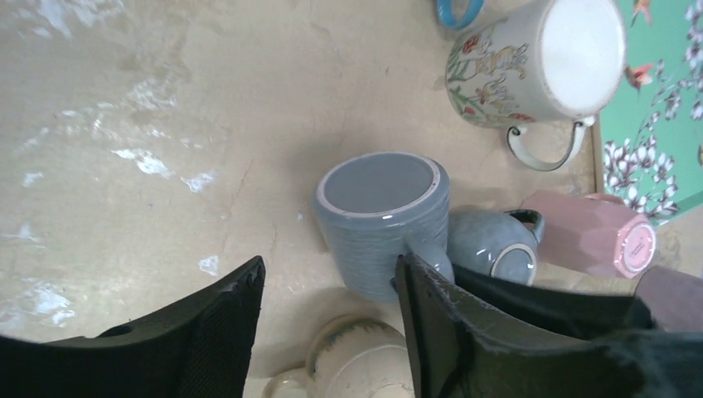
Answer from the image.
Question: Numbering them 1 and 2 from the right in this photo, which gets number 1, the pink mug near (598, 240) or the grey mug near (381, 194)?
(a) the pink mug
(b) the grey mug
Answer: (a)

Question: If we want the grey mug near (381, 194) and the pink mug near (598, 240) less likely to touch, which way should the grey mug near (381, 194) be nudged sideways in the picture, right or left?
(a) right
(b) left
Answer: (b)

